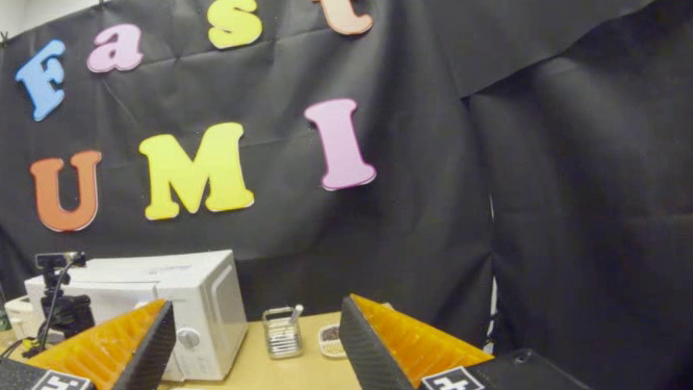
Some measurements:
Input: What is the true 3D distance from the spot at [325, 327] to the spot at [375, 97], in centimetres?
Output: Close to 74.6 centimetres.
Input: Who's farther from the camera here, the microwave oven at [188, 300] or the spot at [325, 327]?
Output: The spot at [325, 327] is the farther one.
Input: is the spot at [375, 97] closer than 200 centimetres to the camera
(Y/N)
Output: Y
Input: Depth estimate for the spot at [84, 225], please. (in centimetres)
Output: About 83.9 centimetres from the camera.
